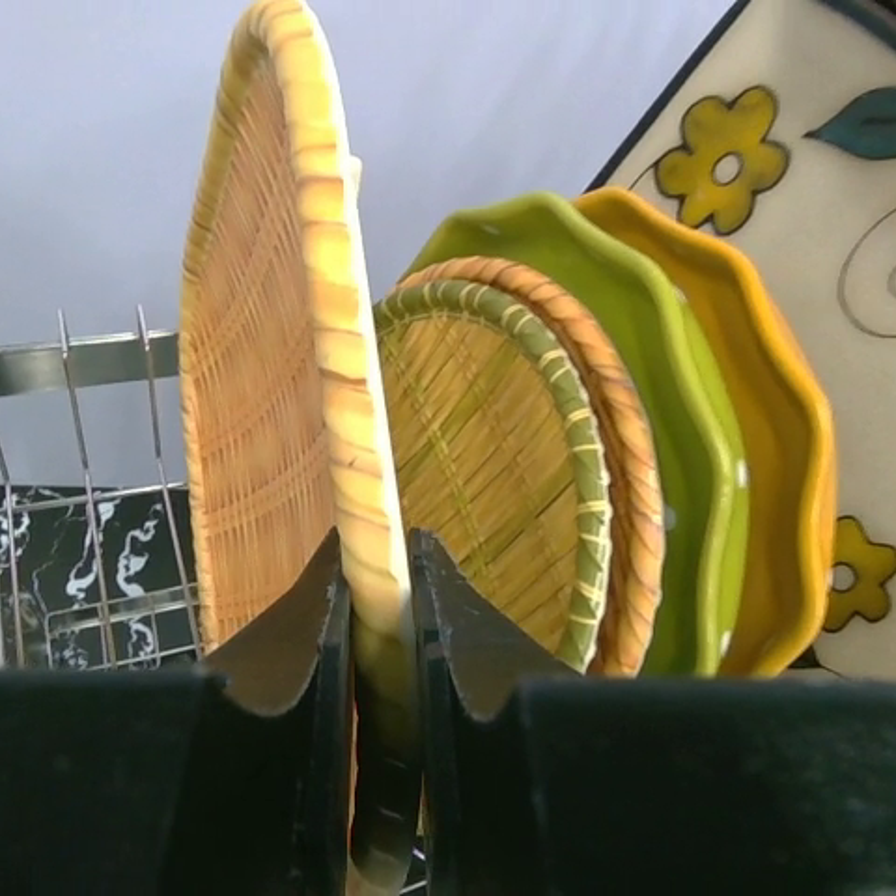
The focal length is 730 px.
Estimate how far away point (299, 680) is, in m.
0.07
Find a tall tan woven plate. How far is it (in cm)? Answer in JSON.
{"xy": [271, 374], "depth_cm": 22.0}
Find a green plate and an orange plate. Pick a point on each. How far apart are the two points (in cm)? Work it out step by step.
Green plate: at (671, 374), depth ≈ 17.5 cm
Orange plate: at (773, 413), depth ≈ 18.4 cm
Gap in the image plane ≈ 3.1 cm
Depth gap = 18.4 - 17.5 = 0.9 cm
Total distance = √(gap in the image plane² + depth gap²) = √(3.1² + 0.9²) = 3.2 cm
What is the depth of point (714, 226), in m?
0.26
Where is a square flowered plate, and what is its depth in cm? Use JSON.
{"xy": [876, 280], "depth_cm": 21.6}
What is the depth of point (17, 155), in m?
0.40
